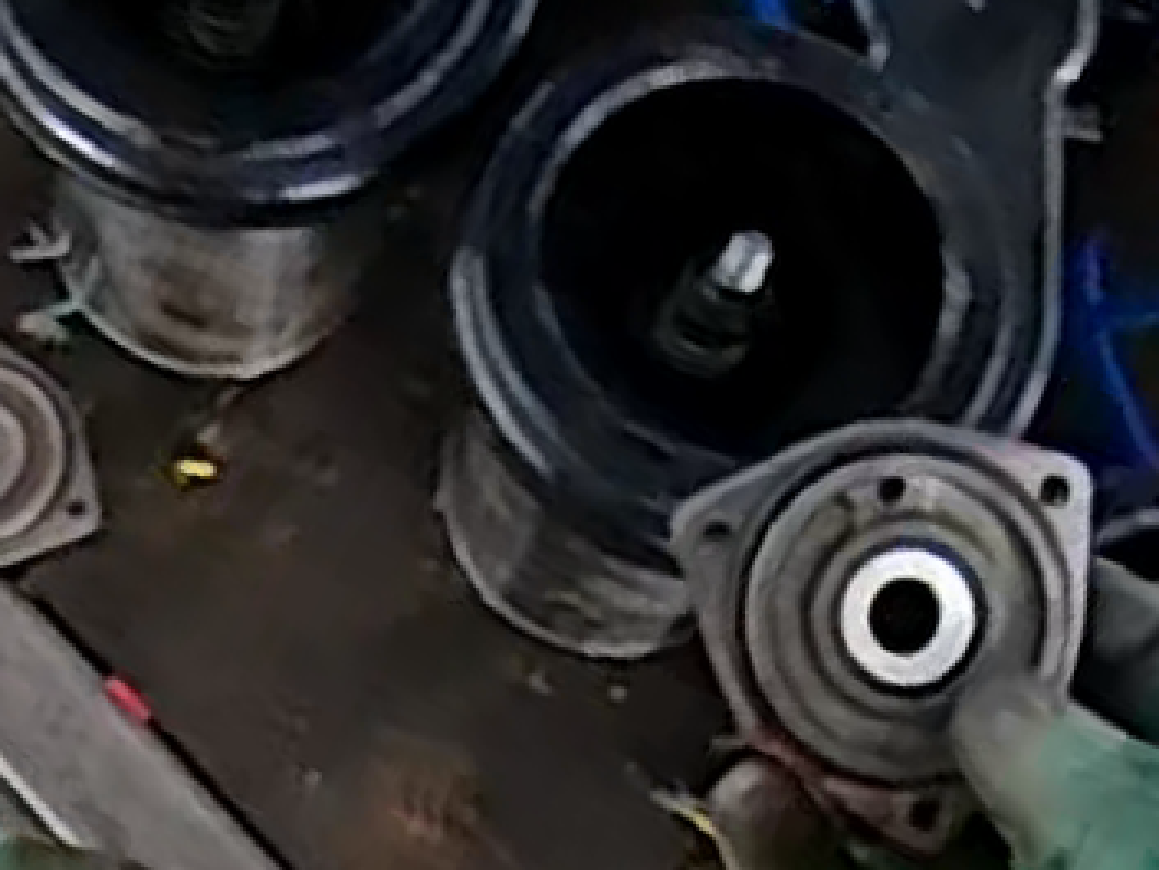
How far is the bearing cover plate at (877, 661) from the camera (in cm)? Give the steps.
Endpoints: (896, 419), (899, 848)
Physical size ≈ 7.1 cm
Size in pixels = sqrt((899 - 896)^2 + (848 - 419)^2) = 429 px
Focal length ≈ 2260 px
Depth = focal length * physical size / size in pixels = 2260 * 7.1 / 429 = 37.4 cm
